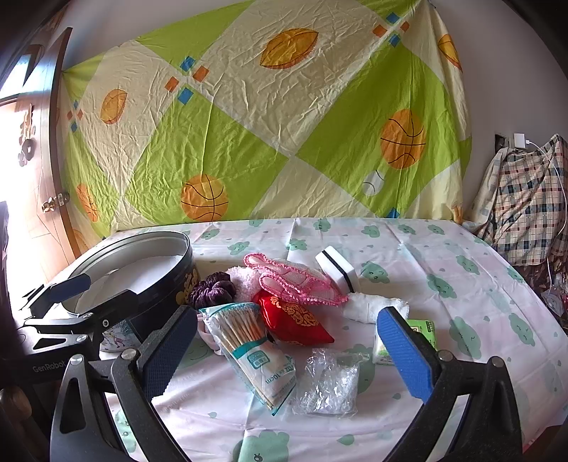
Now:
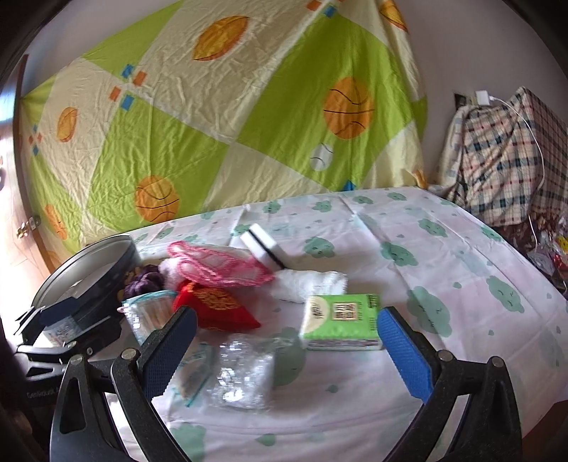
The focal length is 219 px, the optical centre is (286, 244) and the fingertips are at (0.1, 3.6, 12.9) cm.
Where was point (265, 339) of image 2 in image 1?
[344, 354]
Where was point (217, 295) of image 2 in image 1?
[300, 312]
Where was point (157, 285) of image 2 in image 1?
[231, 295]
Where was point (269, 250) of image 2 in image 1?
[346, 274]
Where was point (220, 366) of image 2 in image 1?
[310, 378]
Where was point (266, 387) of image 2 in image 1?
[353, 395]
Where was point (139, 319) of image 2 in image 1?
[224, 331]
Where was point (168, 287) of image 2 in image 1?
[243, 298]
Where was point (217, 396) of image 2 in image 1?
[306, 404]
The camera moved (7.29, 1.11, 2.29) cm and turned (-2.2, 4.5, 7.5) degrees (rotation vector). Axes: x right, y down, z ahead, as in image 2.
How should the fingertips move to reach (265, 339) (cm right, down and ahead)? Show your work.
In image 1: (344, 354)
Lens distortion: too large to triangulate
Depth ≈ 16.6 cm
Right of the camera ≈ -1.7 cm
Down from the camera ≈ 7.8 cm
From the fingertips = (right, down, depth) − fingertips = (-1.7, 7.8, 16.6) − (0.1, 3.6, 12.9) = (-1.8, 4.2, 3.7) cm
Between the fingers? no
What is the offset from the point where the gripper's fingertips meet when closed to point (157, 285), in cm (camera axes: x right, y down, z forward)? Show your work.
In image 1: (231, 295)
Lens distortion: too large to triangulate
Depth ≈ 21.9 cm
Right of the camera ≈ -14.9 cm
Down from the camera ≈ 4.8 cm
From the fingertips = (right, down, depth) − fingertips = (-14.9, 4.8, 21.9) − (0.1, 3.6, 12.9) = (-15.0, 1.2, 9.0) cm
Between the fingers? no
